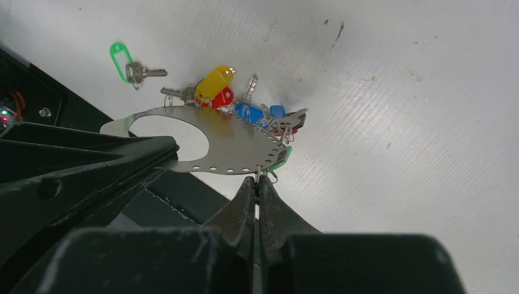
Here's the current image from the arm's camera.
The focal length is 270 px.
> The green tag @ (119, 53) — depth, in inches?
12.4 inches
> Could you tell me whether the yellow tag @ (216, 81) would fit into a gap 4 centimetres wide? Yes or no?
yes
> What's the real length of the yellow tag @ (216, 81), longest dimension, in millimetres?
49 millimetres
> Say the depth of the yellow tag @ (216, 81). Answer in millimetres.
287 millimetres
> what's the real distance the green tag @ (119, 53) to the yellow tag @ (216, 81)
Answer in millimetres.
131 millimetres
